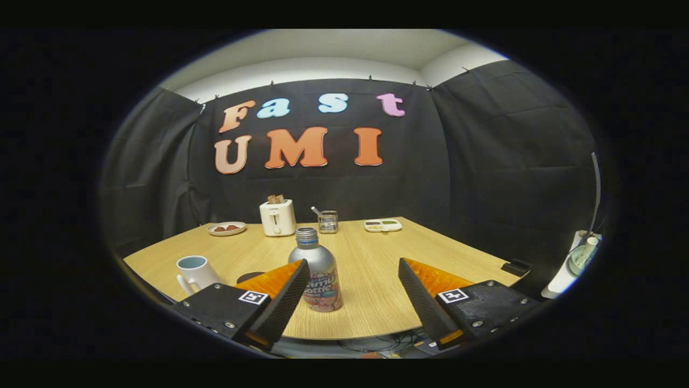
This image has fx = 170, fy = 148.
the point at (449, 203) depth from viewpoint: 98.2 centimeters
the silver bottle at pixel (317, 272) to the point at (465, 209) straight line: 98.6 centimeters
d(the white tray at pixel (382, 225), the point at (373, 222)): 7.0 centimeters
white toaster pixel: (277, 217)
